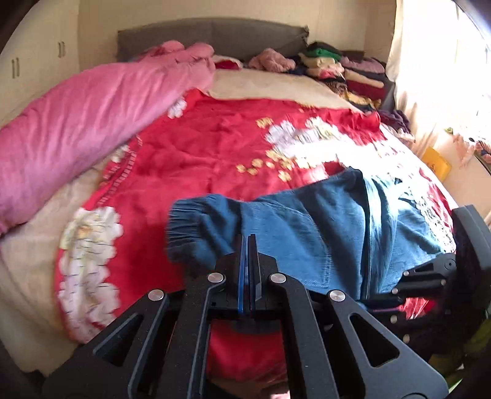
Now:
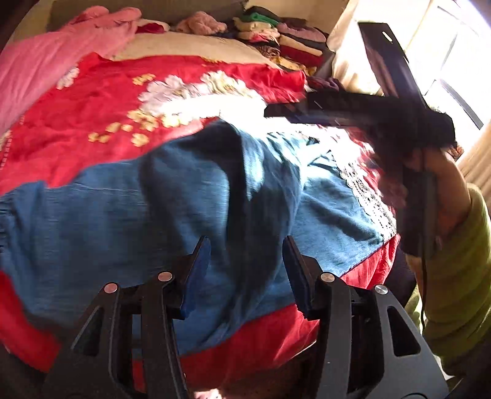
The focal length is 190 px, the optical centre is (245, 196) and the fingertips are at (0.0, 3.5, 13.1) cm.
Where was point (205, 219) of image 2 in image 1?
[354, 238]
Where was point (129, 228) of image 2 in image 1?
[308, 238]
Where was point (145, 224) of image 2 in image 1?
[318, 238]
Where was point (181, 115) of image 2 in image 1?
[308, 159]
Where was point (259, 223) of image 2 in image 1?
[380, 242]
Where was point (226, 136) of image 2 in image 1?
[358, 180]
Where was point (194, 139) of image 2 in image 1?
[340, 180]
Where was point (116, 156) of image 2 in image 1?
[271, 187]
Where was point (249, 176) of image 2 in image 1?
[371, 209]
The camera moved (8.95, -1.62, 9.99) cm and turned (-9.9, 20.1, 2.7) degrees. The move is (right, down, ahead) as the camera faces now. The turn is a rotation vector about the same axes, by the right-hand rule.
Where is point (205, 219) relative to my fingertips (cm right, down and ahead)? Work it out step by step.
Same point in image 1: (354, 238)
Lens distortion: too large to triangulate
Depth ≈ 15.4 cm
Right of the camera = (x - centre x) * depth / focal length = (205 - 245) * 15.4 / 190 = -3.2 cm
Down from the camera = (y - centre y) * depth / focal length = (219 - 196) * 15.4 / 190 = 1.9 cm
Offset = (right, down, depth) - fingertips = (-3.2, 1.9, 15.4) - (0.0, 3.5, 13.1) = (-3.2, -1.6, 2.3) cm
Would the fingertips close on that exact spot? no
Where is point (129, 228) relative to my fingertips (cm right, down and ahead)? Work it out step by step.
Same point in image 1: (308, 238)
Lens distortion: too large to triangulate
Depth ≈ 13.1 cm
Right of the camera ≈ -9.4 cm
Down from the camera ≈ 2.6 cm
Offset = (right, down, depth) - fingertips = (-9.4, 2.6, 13.1) - (0.0, 3.5, 13.1) = (-9.4, -0.9, 0.0) cm
Would the fingertips close on that exact spot? no
